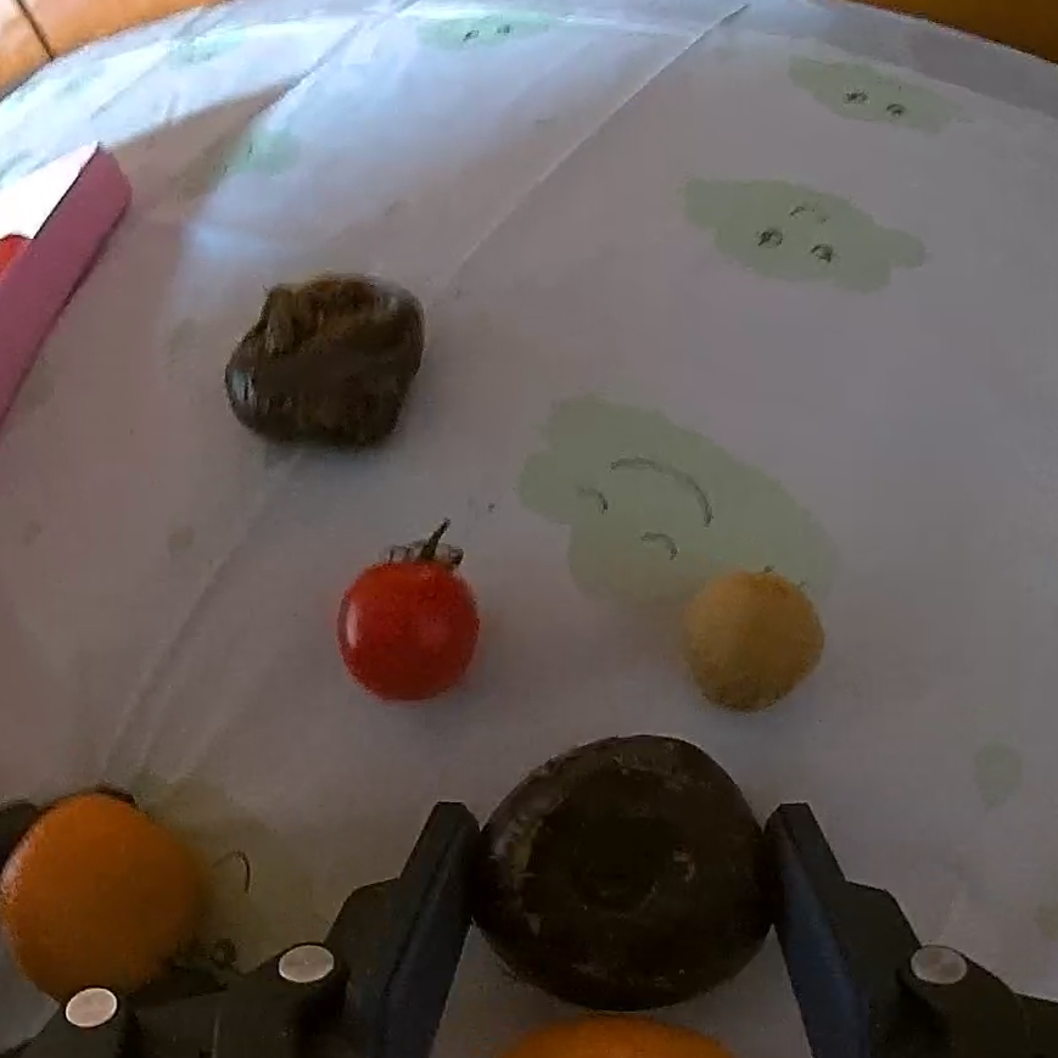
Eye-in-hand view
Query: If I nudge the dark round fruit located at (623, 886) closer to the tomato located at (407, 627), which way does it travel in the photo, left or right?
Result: left
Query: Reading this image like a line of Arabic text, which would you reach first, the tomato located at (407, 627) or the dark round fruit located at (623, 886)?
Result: the dark round fruit
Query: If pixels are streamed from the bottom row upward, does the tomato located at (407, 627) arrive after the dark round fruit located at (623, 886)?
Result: yes
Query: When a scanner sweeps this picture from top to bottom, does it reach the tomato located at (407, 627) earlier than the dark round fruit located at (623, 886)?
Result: yes
